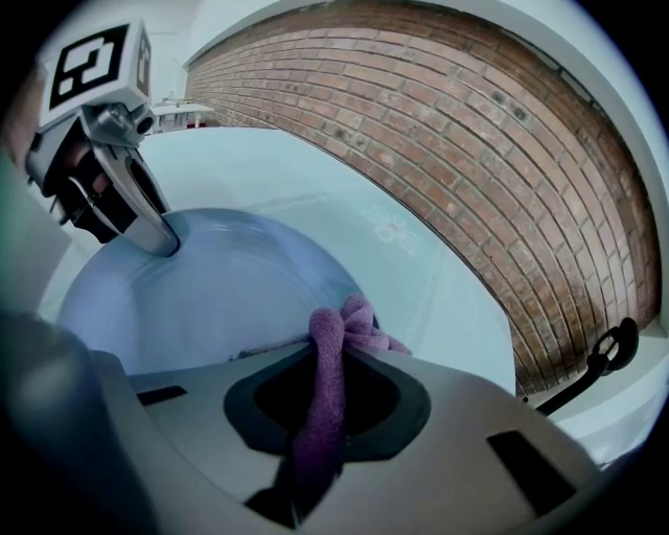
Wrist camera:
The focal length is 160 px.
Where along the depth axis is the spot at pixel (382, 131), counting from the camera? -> 40.9 centimetres
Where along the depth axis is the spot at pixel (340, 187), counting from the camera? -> 35.2 centimetres
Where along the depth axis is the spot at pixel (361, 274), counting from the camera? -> 20.1 centimetres
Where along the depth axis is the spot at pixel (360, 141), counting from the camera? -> 46.5 centimetres
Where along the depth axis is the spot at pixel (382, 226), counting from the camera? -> 30.7 centimetres
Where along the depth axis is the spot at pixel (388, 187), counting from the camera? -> 48.4 centimetres
